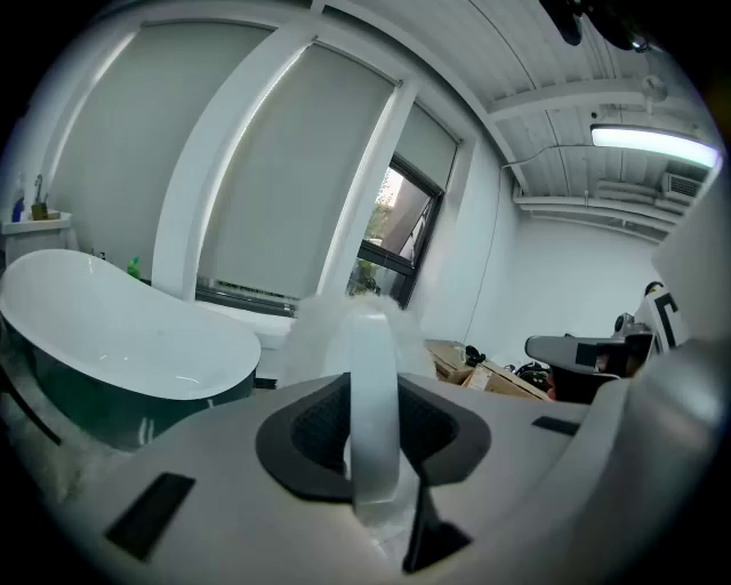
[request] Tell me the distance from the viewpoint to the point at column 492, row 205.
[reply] approx. 151.8 cm
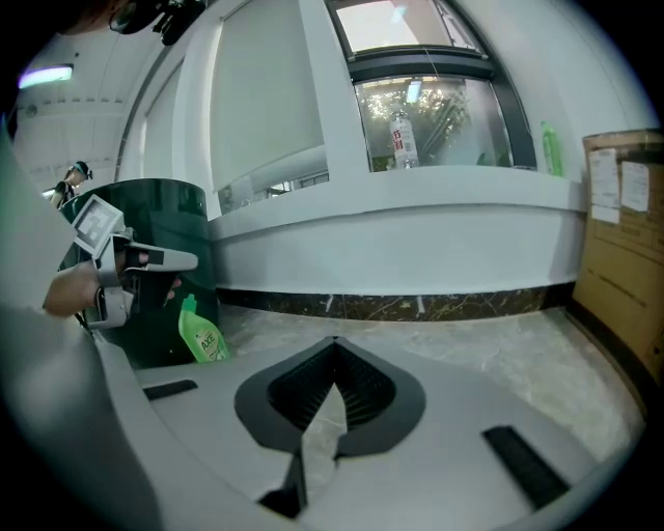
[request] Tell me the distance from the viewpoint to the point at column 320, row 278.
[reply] approx. 49.7 cm
